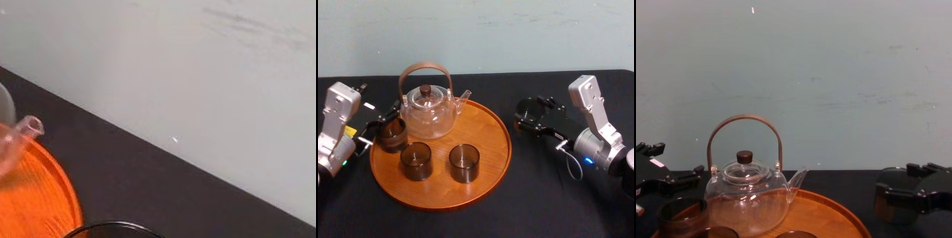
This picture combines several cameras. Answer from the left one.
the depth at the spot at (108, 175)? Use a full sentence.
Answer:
The z-distance from the camera to the spot at (108, 175) is 15.8 in.
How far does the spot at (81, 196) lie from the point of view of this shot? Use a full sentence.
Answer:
The range from the camera to the spot at (81, 196) is 14.3 in.
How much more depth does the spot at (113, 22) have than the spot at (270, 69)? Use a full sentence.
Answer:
The extra depth of the spot at (113, 22) over the spot at (270, 69) is 2.7 in.
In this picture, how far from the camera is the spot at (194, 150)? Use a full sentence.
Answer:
The camera sees the spot at (194, 150) at a depth of 18.0 in.
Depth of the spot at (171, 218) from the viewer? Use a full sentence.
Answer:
The camera sees the spot at (171, 218) at a depth of 14.4 in.
